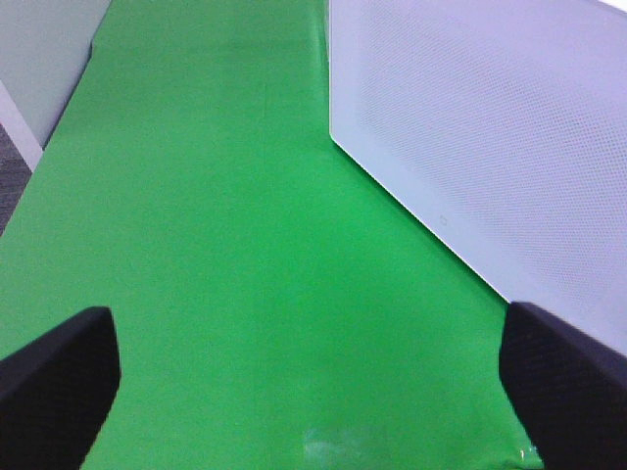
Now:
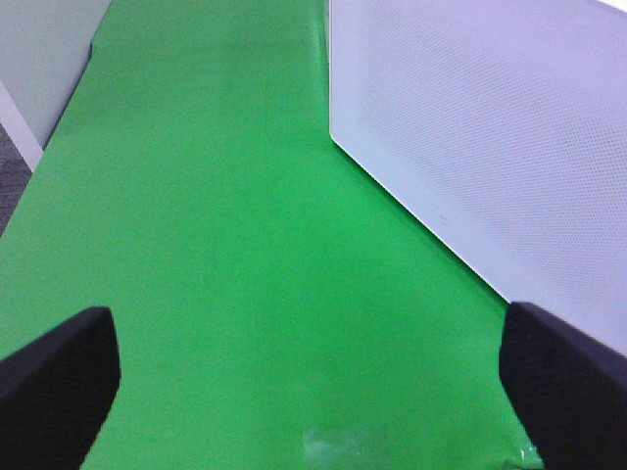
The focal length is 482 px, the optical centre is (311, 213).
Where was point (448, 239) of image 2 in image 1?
[447, 239]
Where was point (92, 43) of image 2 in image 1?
[92, 43]
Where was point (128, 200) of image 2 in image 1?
[127, 199]
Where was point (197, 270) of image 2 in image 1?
[196, 270]
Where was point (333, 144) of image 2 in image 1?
[333, 144]
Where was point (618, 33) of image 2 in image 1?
[619, 33]
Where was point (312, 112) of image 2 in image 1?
[311, 112]
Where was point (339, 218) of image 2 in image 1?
[339, 218]
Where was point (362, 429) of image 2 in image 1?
[362, 429]
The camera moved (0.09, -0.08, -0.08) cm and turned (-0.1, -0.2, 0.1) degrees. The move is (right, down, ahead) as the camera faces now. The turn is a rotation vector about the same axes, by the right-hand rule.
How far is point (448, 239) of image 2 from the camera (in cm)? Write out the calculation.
Match in image 1: (447, 239)
Lens distortion: small
Corrected for the turn = (447, 239) rotated by (0.1, 0.2, -0.1) degrees = (449, 238)
Shift in x = 449 − 448 = 1 px, too small to triangulate
Depth by eye ≈ 43.3 cm
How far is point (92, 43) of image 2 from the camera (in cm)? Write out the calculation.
Match in image 1: (92, 43)
Lens distortion: small
Corrected for the turn = (92, 43) rotated by (0.1, 0.2, -0.1) degrees = (94, 43)
Shift in x = 94 − 92 = 2 px, too small to triangulate
Depth by eye ≈ 76.9 cm
